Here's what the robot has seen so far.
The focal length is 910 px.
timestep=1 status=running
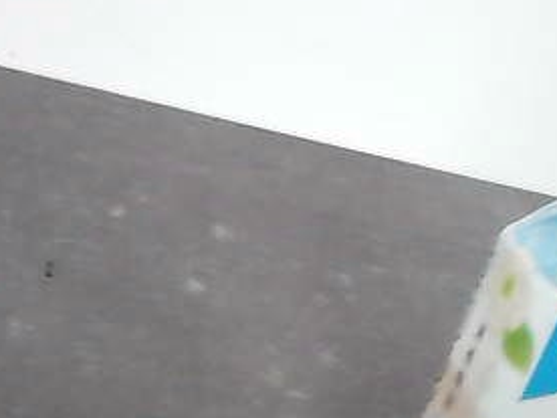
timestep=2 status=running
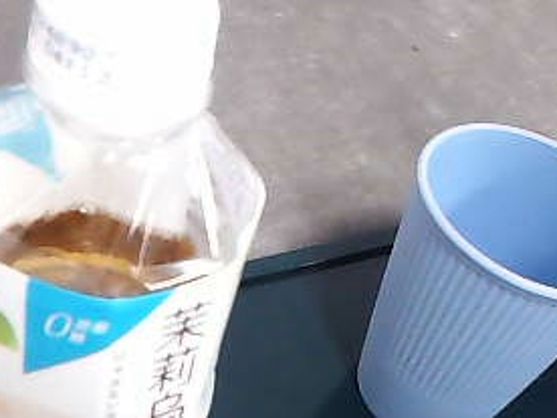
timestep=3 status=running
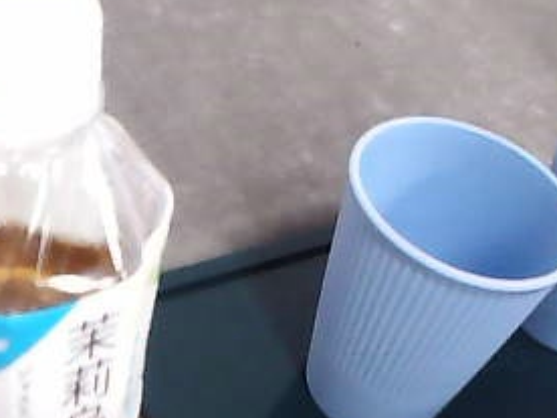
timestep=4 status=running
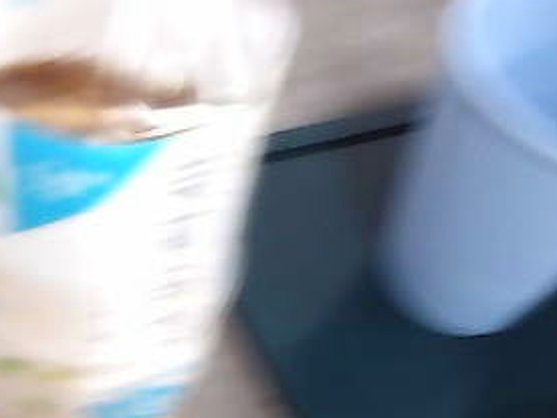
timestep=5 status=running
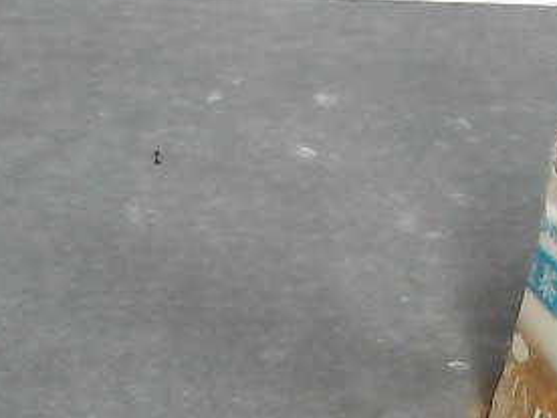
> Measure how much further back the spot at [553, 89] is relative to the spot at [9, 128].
94 mm
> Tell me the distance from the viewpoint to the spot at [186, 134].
490 mm
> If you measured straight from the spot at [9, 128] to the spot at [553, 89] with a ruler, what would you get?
326 mm
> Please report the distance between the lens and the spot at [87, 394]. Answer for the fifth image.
308 mm
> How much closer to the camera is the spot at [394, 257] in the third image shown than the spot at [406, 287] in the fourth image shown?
54 mm
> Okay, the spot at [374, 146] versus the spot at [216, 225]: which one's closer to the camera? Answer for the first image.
the spot at [216, 225]
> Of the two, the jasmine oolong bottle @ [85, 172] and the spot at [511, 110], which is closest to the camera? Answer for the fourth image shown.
the jasmine oolong bottle @ [85, 172]
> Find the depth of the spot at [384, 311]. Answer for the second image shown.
336 mm
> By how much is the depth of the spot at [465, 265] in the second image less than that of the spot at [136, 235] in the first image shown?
255 mm
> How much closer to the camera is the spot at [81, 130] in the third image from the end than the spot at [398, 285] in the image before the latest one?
183 mm
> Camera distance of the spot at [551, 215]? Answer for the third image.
323 mm
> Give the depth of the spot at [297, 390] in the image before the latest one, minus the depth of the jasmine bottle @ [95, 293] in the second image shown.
147 mm
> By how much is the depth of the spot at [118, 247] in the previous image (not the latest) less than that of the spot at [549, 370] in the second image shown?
252 mm
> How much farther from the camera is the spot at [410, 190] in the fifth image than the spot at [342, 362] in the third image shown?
115 mm
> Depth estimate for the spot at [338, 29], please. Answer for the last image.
655 mm
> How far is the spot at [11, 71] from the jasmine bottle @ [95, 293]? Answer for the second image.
336 mm
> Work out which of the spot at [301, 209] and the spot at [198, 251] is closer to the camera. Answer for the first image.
the spot at [198, 251]
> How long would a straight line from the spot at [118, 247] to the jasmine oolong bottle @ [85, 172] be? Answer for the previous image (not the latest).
20 mm
